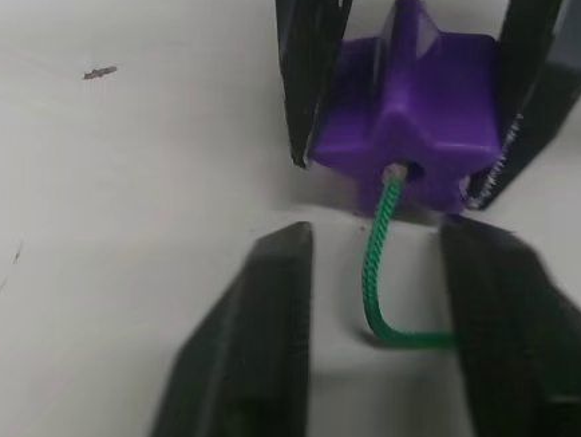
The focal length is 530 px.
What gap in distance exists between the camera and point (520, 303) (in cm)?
6.7

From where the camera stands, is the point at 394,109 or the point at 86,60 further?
the point at 86,60

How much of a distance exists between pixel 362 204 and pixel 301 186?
0.016 m

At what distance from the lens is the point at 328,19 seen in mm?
80

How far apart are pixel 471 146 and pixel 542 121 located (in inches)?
0.46

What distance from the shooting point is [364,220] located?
0.345 ft

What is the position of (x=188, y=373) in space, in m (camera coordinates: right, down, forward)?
(-0.012, 0.019, 0.066)

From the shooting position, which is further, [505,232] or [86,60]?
[86,60]

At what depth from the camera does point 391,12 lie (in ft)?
0.274

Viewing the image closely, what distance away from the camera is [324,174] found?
0.110m

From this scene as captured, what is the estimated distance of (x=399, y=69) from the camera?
0.267 feet

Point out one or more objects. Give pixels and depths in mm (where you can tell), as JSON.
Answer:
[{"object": "purple block", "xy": [408, 121], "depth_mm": 80}, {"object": "green lace", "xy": [371, 271]}]

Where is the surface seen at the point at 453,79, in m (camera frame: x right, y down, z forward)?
(0.027, -0.023, 0.084)

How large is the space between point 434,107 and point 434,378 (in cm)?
4.5

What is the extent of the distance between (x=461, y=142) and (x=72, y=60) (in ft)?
0.319

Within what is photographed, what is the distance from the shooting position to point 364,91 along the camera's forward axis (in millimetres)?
91

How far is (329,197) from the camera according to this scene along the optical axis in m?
0.108
